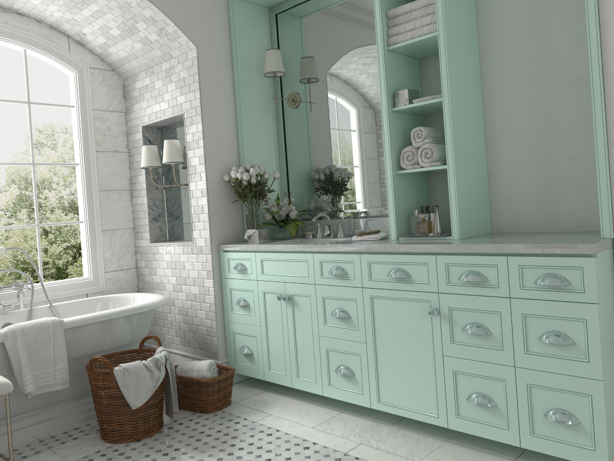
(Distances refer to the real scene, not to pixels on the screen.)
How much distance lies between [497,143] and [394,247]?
1005mm

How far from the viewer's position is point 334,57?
4329 mm

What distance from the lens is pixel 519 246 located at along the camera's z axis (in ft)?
8.66

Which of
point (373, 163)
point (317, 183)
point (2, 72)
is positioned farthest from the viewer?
point (2, 72)

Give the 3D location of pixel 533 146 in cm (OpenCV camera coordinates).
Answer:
(140, -38, 328)

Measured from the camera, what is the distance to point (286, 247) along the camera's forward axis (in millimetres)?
3780

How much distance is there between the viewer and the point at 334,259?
3.48 metres

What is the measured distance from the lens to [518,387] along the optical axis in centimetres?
268

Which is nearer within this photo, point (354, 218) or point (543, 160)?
point (543, 160)

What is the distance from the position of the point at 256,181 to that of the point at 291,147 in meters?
0.61

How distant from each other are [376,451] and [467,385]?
64 cm

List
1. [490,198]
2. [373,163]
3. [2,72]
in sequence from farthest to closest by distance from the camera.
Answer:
[2,72] → [373,163] → [490,198]

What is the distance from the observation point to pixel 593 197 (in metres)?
3.06

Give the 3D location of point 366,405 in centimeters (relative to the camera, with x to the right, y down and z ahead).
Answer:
(37, 125, 337)

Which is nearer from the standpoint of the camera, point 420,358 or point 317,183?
point 420,358

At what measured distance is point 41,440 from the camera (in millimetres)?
3479

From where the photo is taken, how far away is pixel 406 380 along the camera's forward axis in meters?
3.15

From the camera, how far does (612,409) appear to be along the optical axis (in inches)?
98.4

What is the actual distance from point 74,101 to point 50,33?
59 centimetres

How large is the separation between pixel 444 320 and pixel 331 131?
6.52 ft

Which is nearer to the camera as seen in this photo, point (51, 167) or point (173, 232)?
point (173, 232)

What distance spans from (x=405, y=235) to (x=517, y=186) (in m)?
0.77

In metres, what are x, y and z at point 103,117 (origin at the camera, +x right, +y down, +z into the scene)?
(-1.90, -0.84, 4.95)
